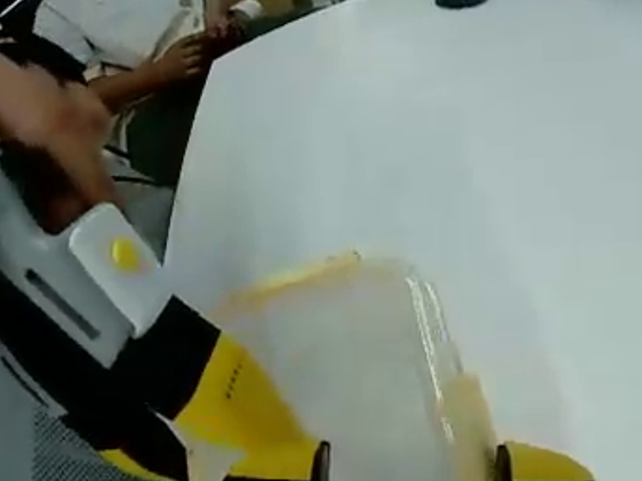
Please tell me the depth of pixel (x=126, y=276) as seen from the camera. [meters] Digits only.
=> 0.091
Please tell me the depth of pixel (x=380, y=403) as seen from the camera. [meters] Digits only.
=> 0.197
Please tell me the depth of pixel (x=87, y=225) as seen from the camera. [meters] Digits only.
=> 0.087
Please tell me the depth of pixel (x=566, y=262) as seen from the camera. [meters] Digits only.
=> 0.190
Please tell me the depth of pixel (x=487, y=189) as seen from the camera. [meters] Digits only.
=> 0.236
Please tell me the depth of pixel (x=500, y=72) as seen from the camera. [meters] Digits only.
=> 0.289
